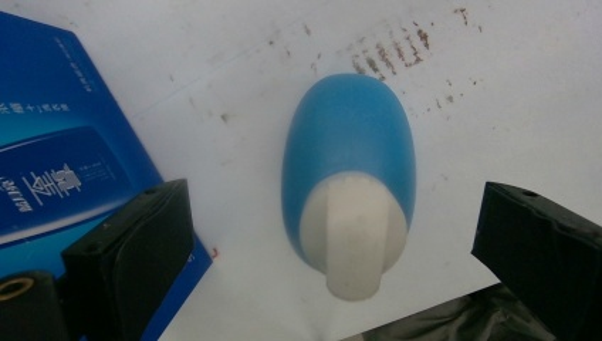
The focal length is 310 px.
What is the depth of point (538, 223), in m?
0.073
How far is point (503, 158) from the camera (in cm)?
26.7
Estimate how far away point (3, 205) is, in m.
0.158
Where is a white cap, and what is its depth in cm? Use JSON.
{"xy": [354, 225], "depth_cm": 8.6}
